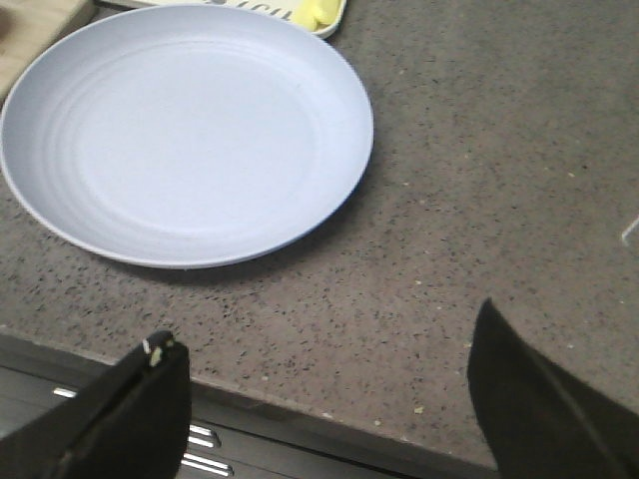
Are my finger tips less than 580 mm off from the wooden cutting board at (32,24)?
yep
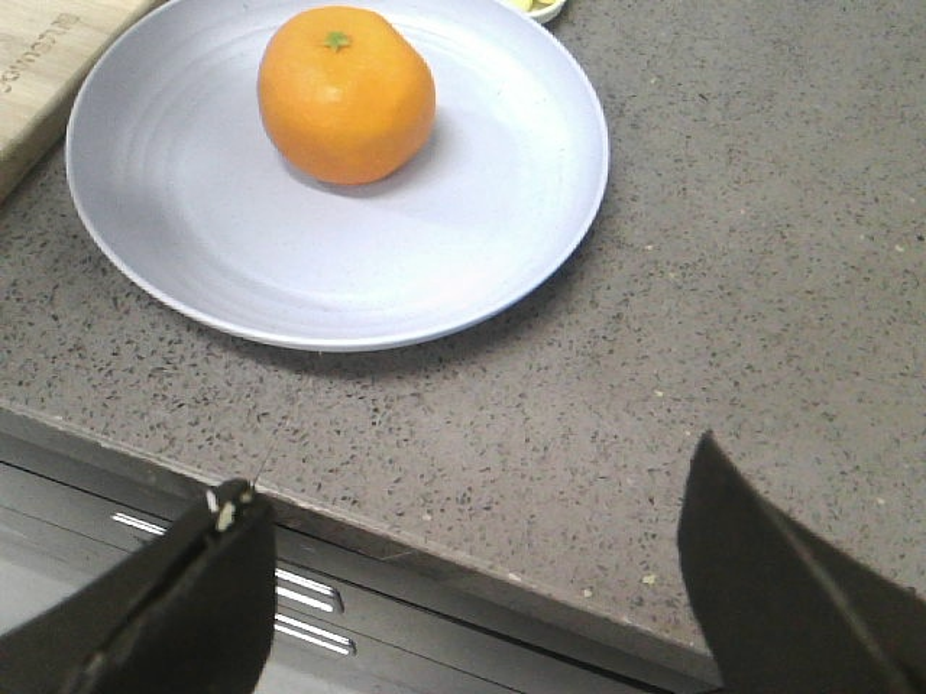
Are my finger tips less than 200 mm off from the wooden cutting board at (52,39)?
nope
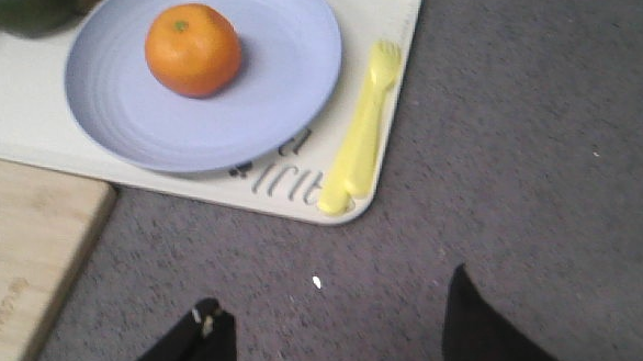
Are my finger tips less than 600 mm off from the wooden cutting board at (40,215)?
yep
